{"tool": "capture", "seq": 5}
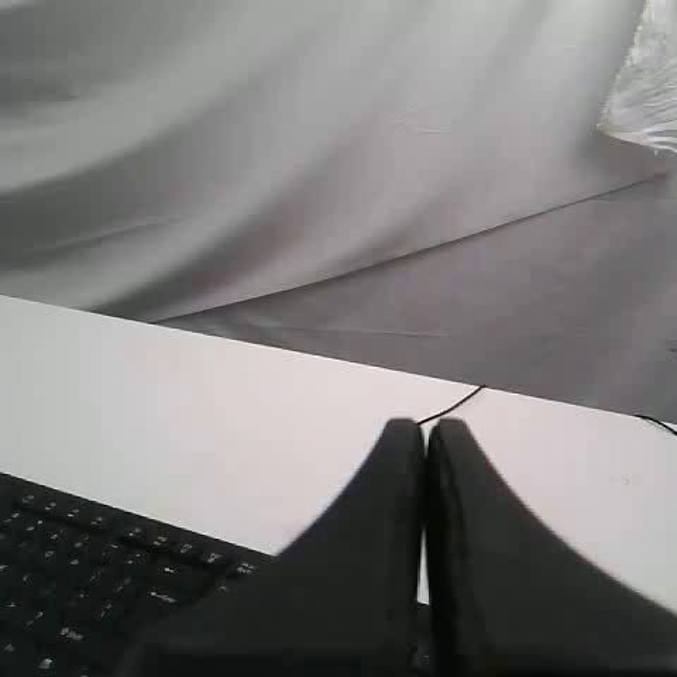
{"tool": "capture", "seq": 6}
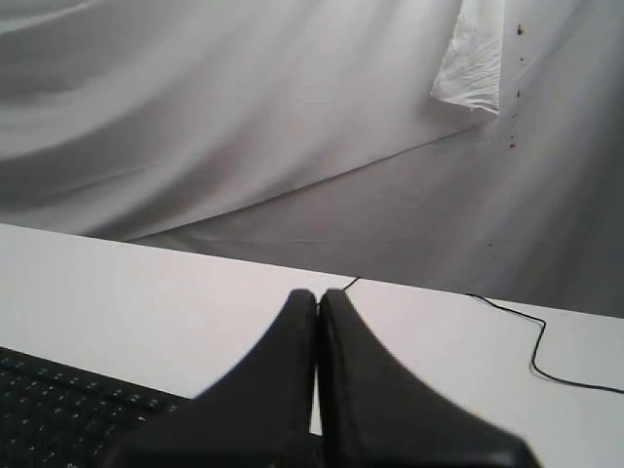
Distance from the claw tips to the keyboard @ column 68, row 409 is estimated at 374 millimetres.
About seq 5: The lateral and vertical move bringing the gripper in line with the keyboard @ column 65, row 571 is 197 millimetres to the left and 204 millimetres down.
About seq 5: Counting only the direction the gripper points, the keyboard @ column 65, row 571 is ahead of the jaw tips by 222 millimetres.
